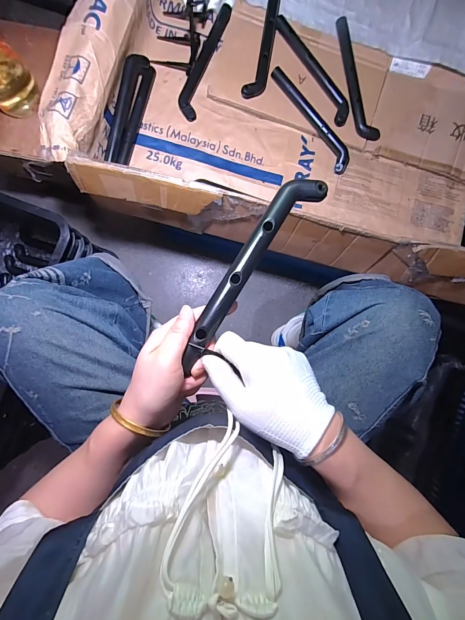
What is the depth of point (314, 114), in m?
0.62
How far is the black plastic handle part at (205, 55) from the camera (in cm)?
62.3
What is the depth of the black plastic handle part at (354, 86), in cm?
62.7
